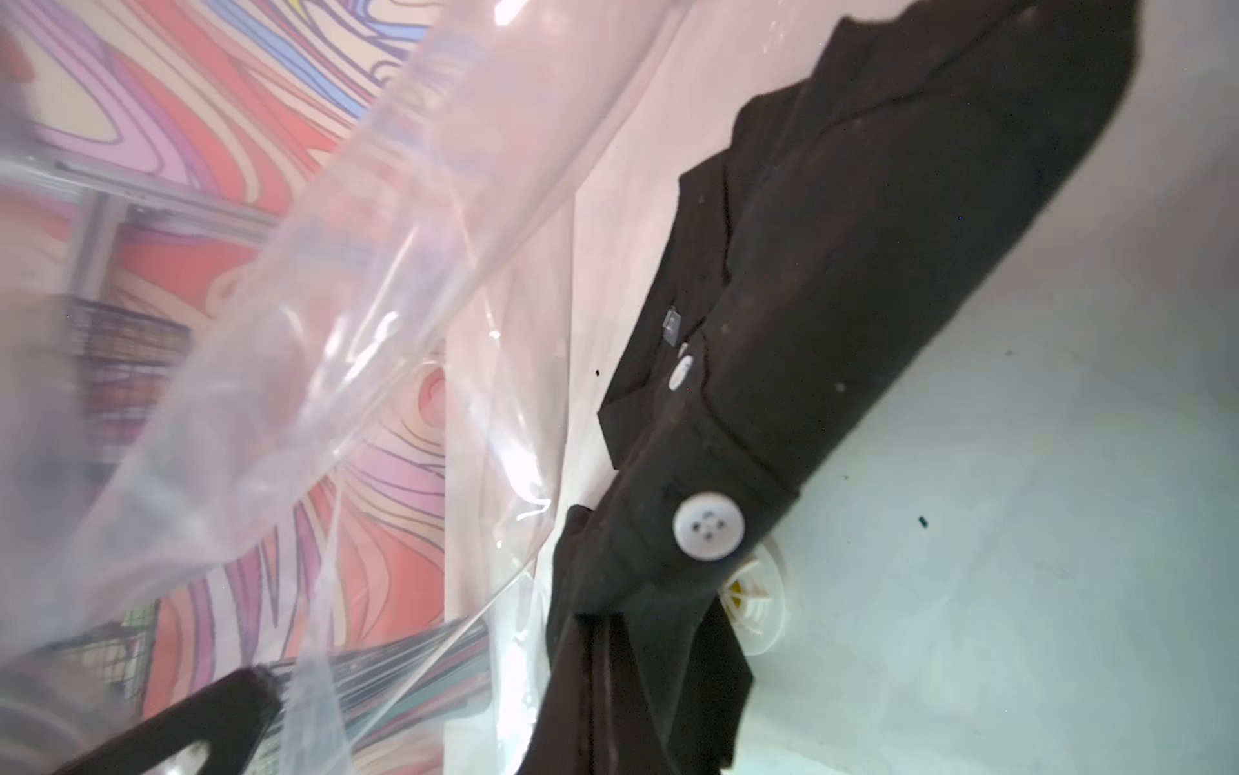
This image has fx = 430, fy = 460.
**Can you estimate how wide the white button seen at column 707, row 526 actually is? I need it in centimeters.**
Roughly 1.2 centimeters.

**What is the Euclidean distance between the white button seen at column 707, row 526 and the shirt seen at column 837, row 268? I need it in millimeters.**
Estimated: 40 millimeters.

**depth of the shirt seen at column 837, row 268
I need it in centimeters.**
The depth is 5.7 centimeters.

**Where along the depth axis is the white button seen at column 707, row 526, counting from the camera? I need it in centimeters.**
Somewhere near 7.0 centimeters.

